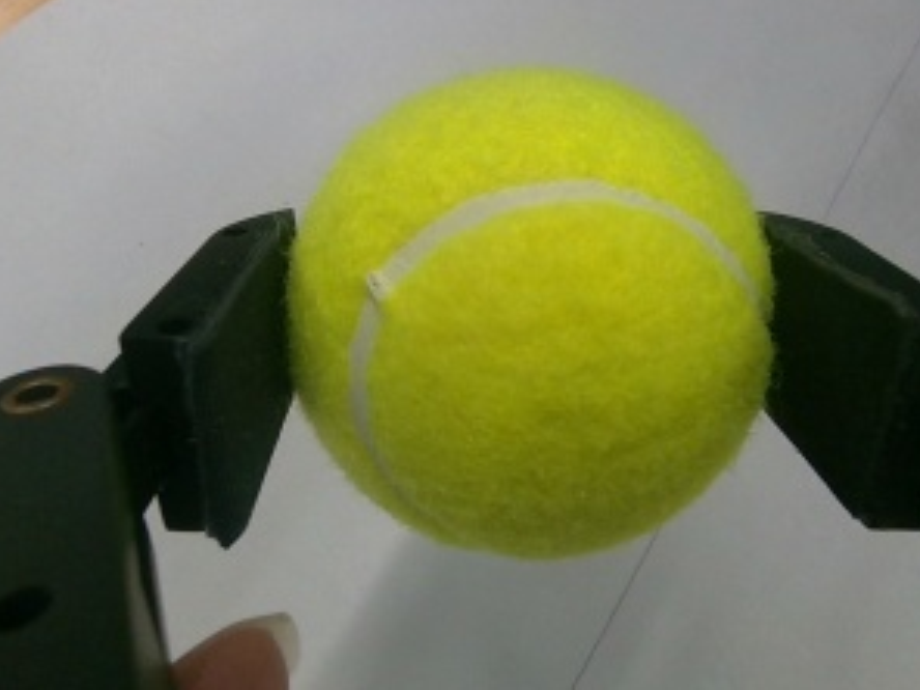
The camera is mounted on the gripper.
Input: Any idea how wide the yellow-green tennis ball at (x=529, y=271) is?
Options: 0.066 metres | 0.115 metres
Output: 0.066 metres
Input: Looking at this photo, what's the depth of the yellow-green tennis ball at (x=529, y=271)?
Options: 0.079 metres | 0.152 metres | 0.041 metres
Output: 0.079 metres
